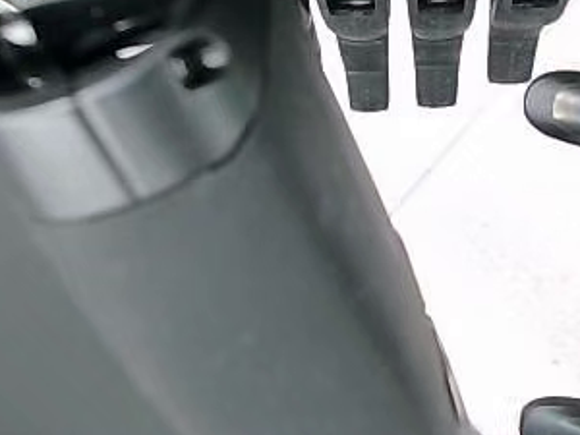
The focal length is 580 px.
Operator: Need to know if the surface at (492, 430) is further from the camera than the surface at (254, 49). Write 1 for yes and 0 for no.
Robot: 1
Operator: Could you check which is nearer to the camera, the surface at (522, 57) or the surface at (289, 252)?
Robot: The surface at (289, 252).
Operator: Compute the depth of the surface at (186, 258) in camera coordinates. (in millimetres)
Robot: Around 63 mm.
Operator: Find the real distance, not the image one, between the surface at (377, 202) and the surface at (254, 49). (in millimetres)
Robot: Around 29 mm.
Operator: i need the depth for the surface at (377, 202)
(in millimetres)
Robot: Around 79 mm.
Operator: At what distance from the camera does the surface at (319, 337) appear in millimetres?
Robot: Around 73 mm.
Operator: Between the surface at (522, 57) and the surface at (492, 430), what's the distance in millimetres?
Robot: Around 560 mm.
